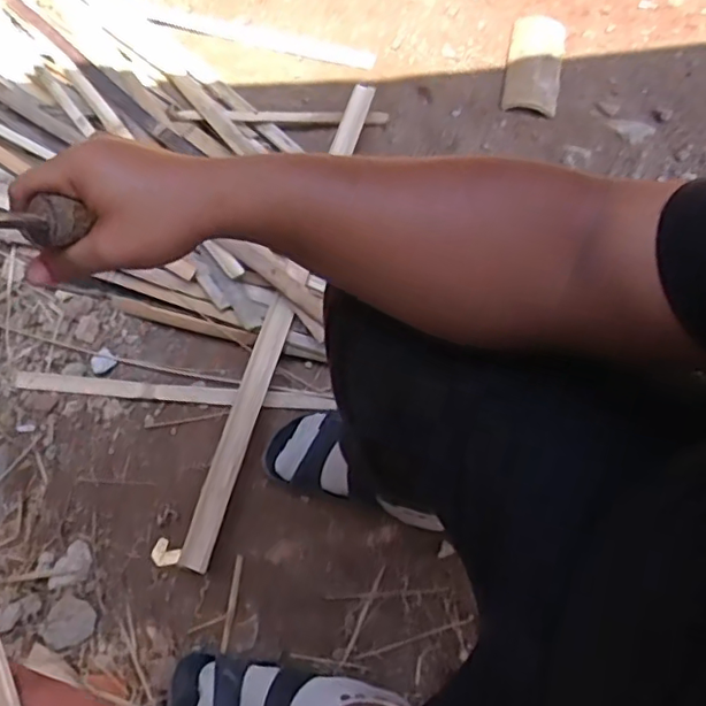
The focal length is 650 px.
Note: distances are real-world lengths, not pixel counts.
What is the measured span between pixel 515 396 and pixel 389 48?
0.855 meters

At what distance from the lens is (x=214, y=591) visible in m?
0.791

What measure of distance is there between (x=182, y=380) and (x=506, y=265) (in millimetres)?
605

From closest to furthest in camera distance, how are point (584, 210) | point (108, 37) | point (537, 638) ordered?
1. point (584, 210)
2. point (537, 638)
3. point (108, 37)

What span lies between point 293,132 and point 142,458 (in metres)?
0.541

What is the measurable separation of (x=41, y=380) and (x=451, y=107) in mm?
741

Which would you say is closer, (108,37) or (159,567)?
(159,567)

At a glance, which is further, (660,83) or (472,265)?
(660,83)

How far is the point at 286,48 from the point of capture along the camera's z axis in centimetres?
106.2

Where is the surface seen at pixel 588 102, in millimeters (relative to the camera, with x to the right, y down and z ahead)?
(374, -400, 1019)

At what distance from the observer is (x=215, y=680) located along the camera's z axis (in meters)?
0.719

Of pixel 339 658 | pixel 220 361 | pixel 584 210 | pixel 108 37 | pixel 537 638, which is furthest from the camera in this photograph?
pixel 108 37

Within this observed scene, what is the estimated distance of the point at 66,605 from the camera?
762 mm

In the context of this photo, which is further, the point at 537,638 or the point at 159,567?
the point at 159,567

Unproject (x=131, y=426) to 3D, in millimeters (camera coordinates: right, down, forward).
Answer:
(-295, 95, 861)

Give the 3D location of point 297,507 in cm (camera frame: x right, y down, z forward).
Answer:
(-7.1, 19.2, 83.1)

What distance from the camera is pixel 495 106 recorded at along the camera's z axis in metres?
1.020

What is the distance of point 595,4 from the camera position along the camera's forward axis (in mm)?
1101

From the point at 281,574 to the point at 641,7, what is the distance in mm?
1099

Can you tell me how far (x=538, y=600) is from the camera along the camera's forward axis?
0.411 meters

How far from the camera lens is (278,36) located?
1.039m

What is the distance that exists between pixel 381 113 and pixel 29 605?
2.731ft

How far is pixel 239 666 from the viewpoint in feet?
2.360
